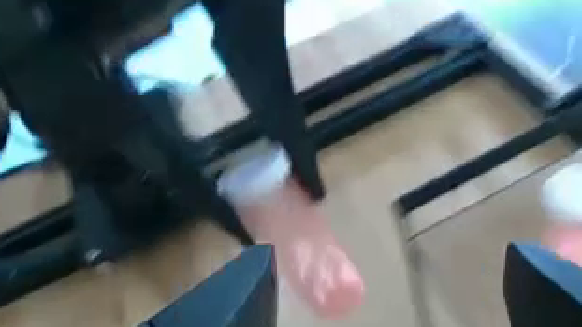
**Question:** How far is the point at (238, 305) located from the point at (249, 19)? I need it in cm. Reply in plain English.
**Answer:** approx 14.7 cm

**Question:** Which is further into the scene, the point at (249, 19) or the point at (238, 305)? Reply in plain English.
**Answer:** The point at (249, 19) is the more distant one.

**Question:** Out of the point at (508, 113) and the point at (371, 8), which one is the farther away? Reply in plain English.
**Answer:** the point at (371, 8)

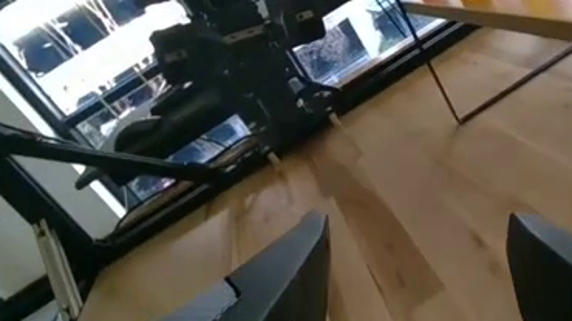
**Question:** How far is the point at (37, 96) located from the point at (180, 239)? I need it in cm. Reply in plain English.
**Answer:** approx 322.5 cm

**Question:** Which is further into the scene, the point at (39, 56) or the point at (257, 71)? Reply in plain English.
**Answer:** The point at (39, 56) is the more distant one.

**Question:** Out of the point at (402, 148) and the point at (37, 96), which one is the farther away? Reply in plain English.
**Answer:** the point at (37, 96)

